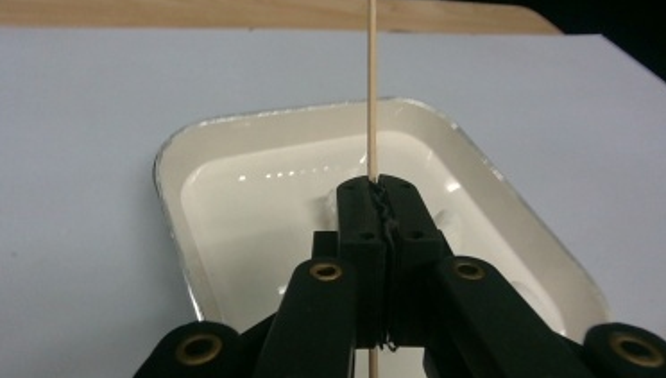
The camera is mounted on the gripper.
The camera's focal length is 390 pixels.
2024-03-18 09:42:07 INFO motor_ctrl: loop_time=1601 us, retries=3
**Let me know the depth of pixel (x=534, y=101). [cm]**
28.9 centimetres.

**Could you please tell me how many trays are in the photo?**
Just one tray.

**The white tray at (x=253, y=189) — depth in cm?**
16.9 centimetres.

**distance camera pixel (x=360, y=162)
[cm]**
19.7 centimetres.

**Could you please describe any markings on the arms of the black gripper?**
The arms have round, brass-coloured rings set into them.

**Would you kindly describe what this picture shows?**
A black gripper holds a thin wooden stick upright over a shallow white tray with rounded corners, which rests on a pale surface.

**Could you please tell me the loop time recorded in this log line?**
The recorded loop time is 1601 us.

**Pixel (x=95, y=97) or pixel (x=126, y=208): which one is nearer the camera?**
Pixel (x=126, y=208).

